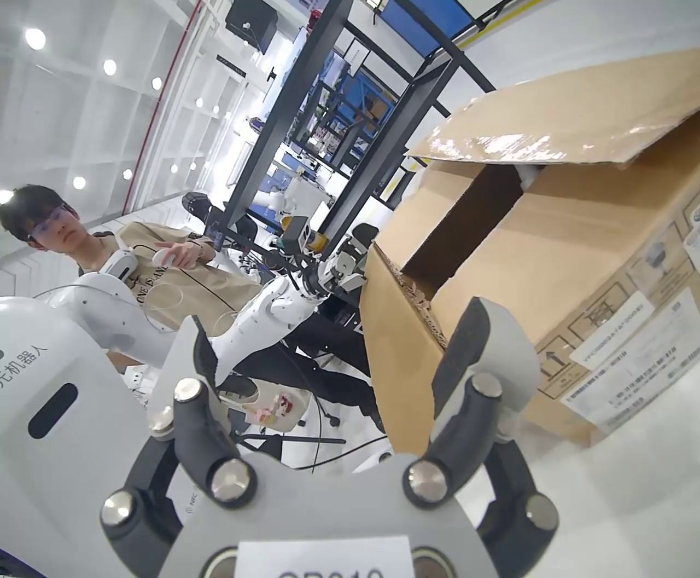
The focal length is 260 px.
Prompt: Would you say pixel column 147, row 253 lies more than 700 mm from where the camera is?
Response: yes

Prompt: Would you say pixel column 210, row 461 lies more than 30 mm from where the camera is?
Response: yes

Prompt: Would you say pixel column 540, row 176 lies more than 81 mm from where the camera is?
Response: yes

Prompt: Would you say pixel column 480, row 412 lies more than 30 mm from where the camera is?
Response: yes

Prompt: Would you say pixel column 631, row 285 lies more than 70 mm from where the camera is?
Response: yes

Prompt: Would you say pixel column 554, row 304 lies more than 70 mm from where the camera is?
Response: yes

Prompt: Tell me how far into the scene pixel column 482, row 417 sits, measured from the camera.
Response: about 66 mm

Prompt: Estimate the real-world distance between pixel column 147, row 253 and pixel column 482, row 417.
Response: about 1141 mm

